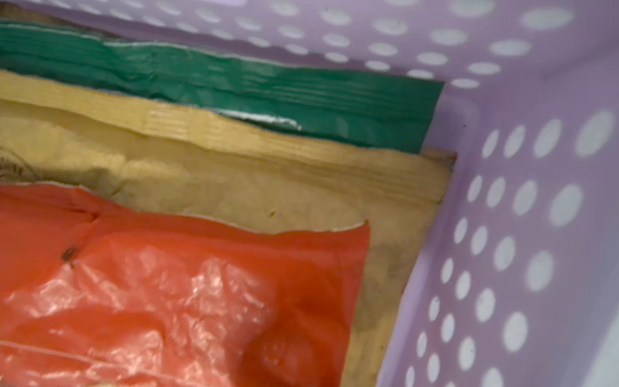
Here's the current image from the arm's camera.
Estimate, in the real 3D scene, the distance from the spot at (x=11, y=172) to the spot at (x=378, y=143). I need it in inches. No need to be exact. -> Roughly 6 inches in a straight line.
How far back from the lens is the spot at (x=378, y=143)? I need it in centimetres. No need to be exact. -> About 13 centimetres.
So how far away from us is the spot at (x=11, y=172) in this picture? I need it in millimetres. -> Approximately 137 millimetres.
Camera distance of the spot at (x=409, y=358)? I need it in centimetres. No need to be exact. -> It's about 13 centimetres away.
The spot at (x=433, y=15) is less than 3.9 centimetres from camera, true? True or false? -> False
